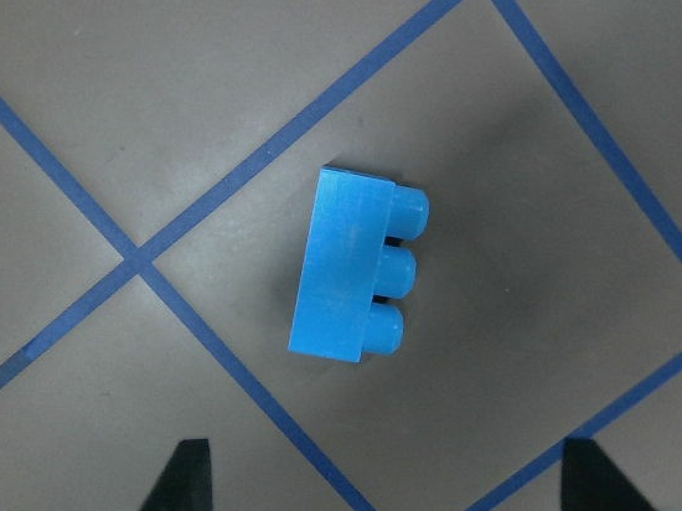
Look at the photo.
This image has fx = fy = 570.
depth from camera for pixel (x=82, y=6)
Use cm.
It's 28.9 centimetres away.
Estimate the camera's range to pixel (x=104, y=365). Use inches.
It's 12.9 inches away.
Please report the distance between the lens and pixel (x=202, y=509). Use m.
Approximately 0.139 metres.
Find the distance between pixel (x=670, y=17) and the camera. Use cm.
About 29.3 centimetres from the camera.
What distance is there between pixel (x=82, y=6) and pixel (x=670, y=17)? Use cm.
Close to 30.2 centimetres.
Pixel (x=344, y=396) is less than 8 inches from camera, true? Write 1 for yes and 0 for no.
0
